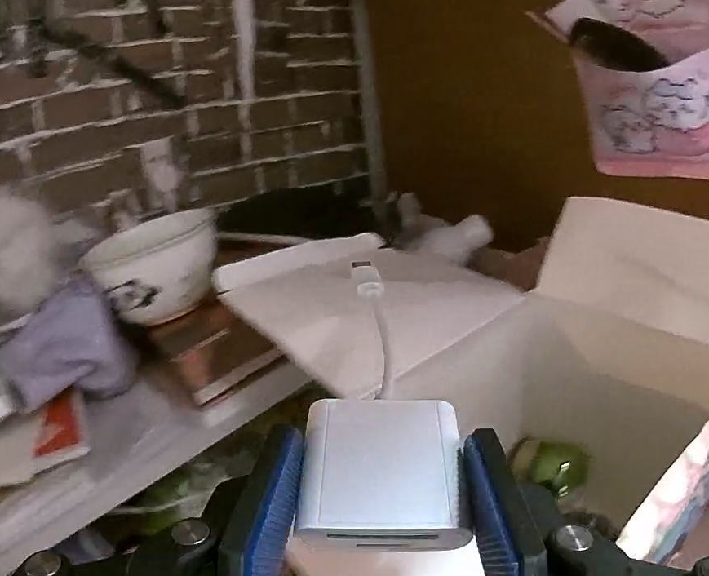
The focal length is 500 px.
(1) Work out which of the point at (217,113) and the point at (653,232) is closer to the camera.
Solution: The point at (653,232)
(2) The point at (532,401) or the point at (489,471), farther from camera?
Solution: The point at (532,401)
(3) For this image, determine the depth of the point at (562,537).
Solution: 7.4 cm
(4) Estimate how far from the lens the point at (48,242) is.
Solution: 37.8 cm
